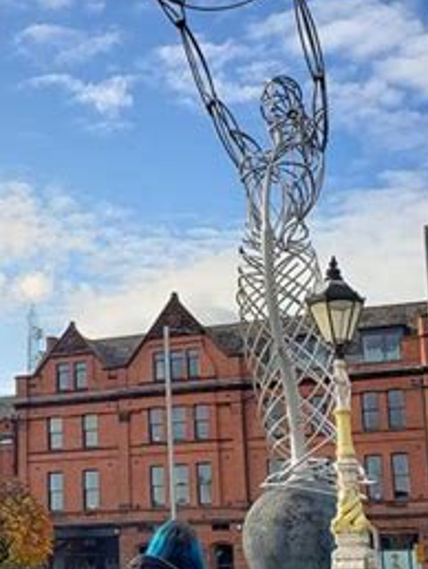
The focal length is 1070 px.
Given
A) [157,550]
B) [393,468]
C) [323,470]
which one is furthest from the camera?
[393,468]

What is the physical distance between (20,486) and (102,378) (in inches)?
297

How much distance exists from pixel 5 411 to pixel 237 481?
49.7 feet

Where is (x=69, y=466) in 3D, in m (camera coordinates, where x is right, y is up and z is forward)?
(-7.81, -9.89, 57.06)

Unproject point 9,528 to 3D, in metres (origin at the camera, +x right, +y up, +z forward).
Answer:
(-10.05, -12.07, 51.65)

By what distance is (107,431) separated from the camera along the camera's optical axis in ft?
187

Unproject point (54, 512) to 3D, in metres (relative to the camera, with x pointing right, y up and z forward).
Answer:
(-8.56, -12.29, 56.40)

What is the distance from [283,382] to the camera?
1847 cm

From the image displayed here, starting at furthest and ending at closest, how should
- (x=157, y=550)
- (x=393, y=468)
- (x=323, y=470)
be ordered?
(x=393, y=468) → (x=323, y=470) → (x=157, y=550)

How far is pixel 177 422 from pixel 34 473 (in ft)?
28.3

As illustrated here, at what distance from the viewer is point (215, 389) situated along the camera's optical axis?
55.8 metres

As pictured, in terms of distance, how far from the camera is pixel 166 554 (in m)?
4.81

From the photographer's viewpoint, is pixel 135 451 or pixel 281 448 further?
pixel 135 451

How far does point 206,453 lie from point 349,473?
145 feet

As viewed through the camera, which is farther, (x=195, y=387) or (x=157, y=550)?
(x=195, y=387)

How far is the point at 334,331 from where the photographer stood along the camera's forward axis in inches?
462

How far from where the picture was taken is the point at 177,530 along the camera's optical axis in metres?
4.89

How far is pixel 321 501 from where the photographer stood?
15540 millimetres

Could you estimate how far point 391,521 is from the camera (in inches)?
2025

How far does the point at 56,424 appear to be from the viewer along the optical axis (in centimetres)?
5804

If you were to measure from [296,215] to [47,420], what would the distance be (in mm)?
41278

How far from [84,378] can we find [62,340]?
257cm

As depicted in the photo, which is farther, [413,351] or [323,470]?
[413,351]
